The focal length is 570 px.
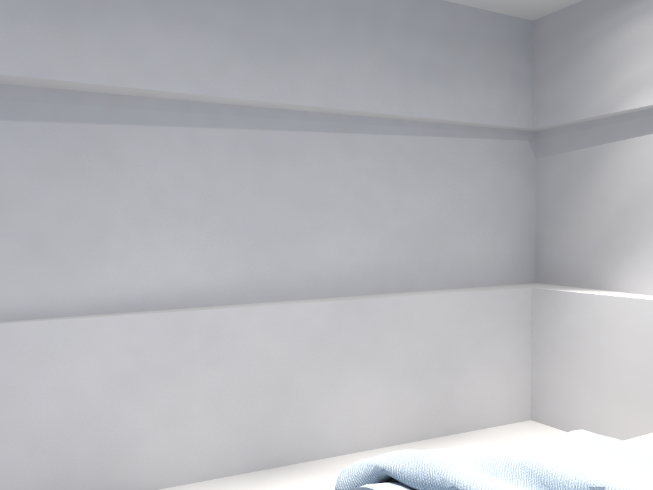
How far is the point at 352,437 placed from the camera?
3303 mm

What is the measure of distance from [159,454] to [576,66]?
3.40 meters

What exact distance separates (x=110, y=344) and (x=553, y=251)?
2.95 meters

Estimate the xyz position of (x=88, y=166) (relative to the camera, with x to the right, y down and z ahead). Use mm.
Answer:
(-1171, -384, 2780)

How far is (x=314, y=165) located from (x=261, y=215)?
1.45 feet

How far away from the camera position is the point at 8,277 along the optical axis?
2.64 m

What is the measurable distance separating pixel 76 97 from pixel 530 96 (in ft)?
9.59

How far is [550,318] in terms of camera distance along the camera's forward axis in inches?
146

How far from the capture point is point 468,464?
2.03 metres

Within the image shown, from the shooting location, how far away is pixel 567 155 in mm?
3853

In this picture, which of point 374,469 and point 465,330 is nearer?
point 374,469

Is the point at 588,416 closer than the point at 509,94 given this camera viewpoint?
Yes

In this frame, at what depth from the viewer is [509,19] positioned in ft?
12.6

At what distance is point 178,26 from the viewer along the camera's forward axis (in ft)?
9.20

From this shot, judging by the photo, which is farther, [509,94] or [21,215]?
[509,94]

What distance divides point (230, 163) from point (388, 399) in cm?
167

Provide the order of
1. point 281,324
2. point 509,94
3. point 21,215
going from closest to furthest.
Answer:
point 21,215, point 281,324, point 509,94

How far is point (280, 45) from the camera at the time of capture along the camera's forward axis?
306 centimetres

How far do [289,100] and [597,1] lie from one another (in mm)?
2060

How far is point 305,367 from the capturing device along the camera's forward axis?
10.4ft

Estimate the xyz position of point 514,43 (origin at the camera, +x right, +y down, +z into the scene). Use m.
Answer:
(1.29, -1.38, 3.87)

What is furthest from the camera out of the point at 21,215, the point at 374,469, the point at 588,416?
the point at 588,416

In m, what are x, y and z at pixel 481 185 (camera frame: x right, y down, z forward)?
(1.06, -0.41, 3.89)
